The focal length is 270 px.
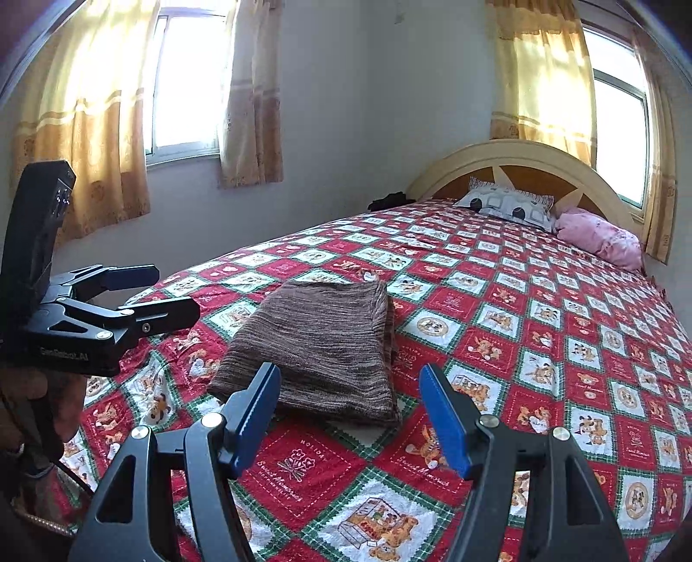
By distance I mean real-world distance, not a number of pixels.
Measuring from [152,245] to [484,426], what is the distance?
1436 mm

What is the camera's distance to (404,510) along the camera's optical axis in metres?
0.16

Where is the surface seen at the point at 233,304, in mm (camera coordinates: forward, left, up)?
(432, 201, -12)

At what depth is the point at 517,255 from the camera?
74.8 centimetres

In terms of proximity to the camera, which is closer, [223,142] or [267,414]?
[267,414]

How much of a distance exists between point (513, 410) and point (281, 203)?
166.2 cm

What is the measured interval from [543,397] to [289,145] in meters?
1.75

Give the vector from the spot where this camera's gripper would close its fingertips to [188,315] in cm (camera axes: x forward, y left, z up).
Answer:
(0.5, 9.4, 2.6)

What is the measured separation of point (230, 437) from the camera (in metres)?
0.07

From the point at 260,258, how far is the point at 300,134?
1.31 meters

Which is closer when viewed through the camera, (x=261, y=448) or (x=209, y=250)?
(x=261, y=448)

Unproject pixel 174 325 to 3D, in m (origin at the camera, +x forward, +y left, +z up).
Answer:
(0.124, 0.096, -0.016)

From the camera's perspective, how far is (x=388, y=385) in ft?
0.80

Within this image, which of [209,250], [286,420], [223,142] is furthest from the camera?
[209,250]

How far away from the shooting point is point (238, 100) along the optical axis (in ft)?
3.30

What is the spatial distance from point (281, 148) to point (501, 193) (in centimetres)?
136.7

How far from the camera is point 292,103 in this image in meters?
1.34

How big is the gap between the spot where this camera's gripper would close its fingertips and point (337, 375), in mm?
144

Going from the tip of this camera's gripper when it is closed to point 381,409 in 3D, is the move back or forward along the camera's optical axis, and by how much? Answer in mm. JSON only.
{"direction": "forward", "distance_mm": 100}

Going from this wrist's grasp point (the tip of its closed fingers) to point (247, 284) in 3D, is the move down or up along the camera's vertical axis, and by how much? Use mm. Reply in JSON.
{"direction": "up", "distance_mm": 61}

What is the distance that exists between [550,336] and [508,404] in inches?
8.51

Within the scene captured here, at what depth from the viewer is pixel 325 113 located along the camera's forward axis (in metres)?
1.57

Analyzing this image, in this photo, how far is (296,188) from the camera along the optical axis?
1644 mm

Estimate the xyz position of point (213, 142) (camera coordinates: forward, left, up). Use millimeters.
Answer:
(1157, 752, 868)

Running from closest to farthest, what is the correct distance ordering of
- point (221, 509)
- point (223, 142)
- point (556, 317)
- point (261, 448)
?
point (221, 509), point (261, 448), point (556, 317), point (223, 142)

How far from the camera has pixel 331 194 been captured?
6.297ft

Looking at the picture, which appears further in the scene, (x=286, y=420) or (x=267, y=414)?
(x=286, y=420)
